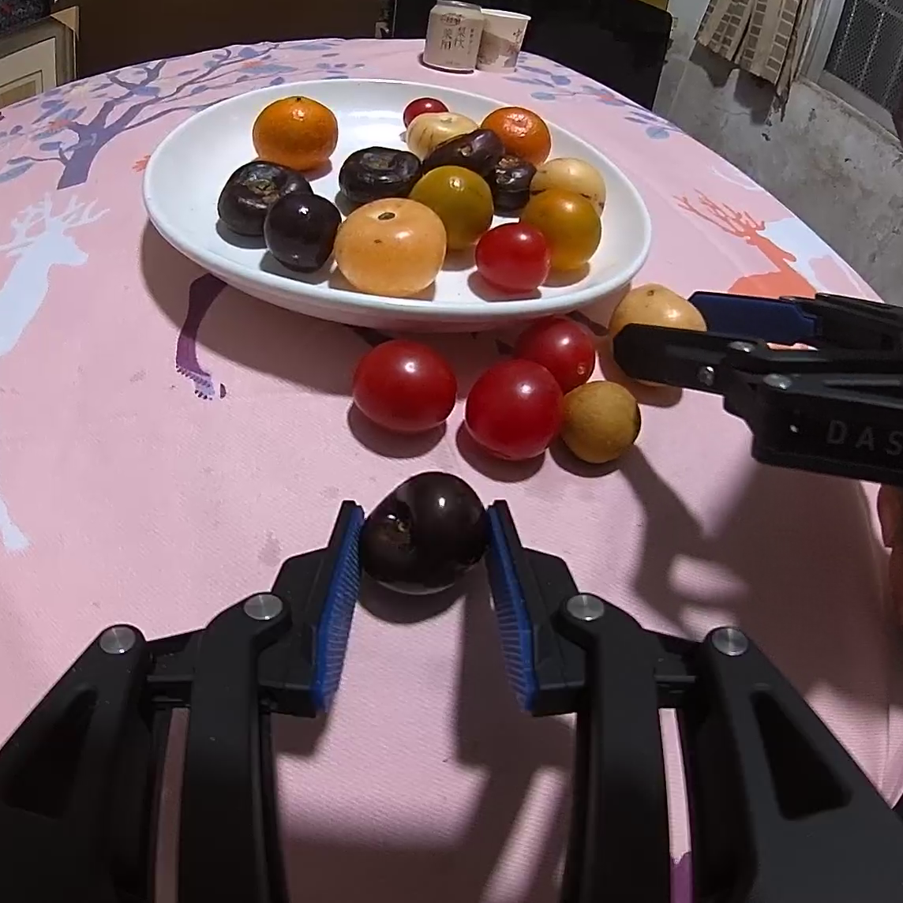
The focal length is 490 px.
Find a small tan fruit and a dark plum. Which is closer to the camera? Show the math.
Small tan fruit: at (600, 421), depth: about 14.5 cm
Dark plum: at (422, 545), depth: about 10.6 cm
Compare the depths: 10.6 < 14.5
Answer: dark plum
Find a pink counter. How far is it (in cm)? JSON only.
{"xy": [59, 476], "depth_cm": 12.3}
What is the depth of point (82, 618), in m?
0.098
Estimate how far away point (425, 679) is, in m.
0.108
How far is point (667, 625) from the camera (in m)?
0.123
